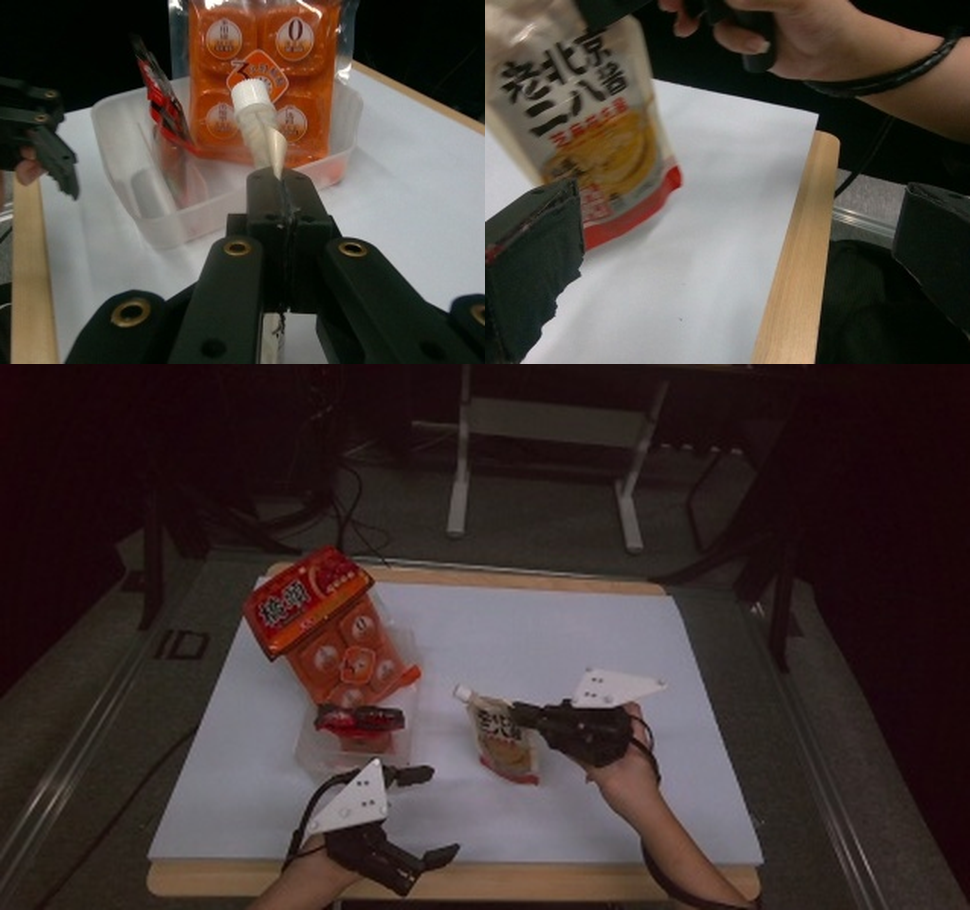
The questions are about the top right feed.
Can you tell me which is farther away, the surface at (796, 32) or the surface at (646, 109)?
surface at (796, 32)

What's the depth of the pouch at (584, 129) in this frame? Measure in m. A rough figure will do. Leave out the unit.
0.17

What's the straight distance from the surface at (816, 166) over to the pouch at (584, 129)? Measure in m. A rough figure will do. Leave out the unit.
0.32

From this vantage point, how far off is the surface at (768, 268)? Measure in m. A rough figure will do. Leave out the unit.
0.26

